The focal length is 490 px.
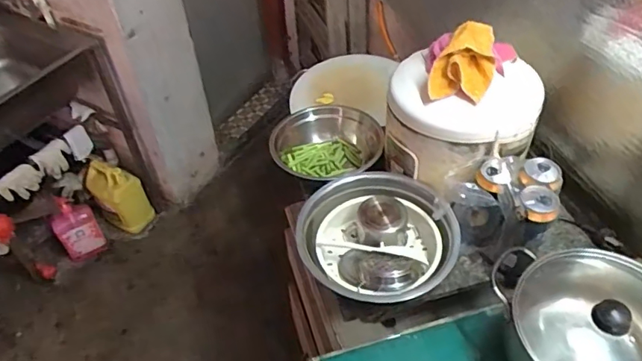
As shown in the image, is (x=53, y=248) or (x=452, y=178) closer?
(x=452, y=178)

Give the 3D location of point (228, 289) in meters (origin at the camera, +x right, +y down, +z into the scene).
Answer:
(-0.347, 0.405, 1.819)

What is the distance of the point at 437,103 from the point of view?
796 millimetres

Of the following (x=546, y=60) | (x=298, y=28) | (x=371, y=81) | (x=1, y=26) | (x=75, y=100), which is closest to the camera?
(x=546, y=60)

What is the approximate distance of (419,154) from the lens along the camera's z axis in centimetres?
84.7

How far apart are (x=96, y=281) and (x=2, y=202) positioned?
17.31 inches

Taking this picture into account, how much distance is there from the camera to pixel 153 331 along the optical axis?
1.711 metres

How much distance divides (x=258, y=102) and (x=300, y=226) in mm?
1573

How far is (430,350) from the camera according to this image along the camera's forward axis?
0.726m

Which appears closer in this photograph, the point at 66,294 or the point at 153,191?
the point at 66,294

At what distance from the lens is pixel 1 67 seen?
1.708 metres

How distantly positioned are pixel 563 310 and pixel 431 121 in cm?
36.2

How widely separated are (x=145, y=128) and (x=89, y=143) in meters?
0.237

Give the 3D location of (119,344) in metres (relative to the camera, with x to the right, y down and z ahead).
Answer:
(-0.689, 0.561, 1.670)

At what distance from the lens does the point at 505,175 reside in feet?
2.500

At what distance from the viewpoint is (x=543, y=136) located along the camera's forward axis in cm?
101.4

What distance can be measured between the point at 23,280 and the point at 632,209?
1913 millimetres

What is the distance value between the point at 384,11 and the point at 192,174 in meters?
0.972

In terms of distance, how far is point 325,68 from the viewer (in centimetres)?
141.1

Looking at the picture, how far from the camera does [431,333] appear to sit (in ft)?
2.454

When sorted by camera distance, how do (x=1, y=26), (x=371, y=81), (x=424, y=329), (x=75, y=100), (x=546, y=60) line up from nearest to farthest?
(x=424, y=329) < (x=546, y=60) < (x=371, y=81) < (x=1, y=26) < (x=75, y=100)

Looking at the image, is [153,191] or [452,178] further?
[153,191]

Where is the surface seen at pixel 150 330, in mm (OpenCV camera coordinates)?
(-598, 527, 1711)
